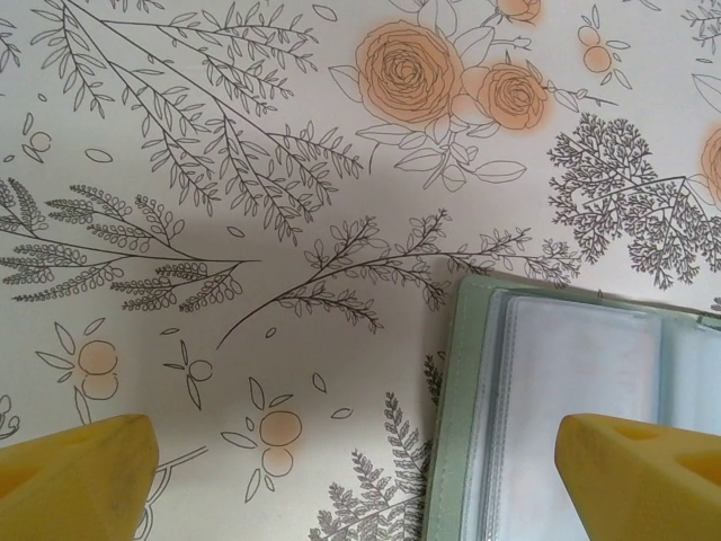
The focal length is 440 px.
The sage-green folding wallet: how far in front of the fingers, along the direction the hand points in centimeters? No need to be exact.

around 5 centimeters

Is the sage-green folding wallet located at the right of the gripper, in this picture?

yep

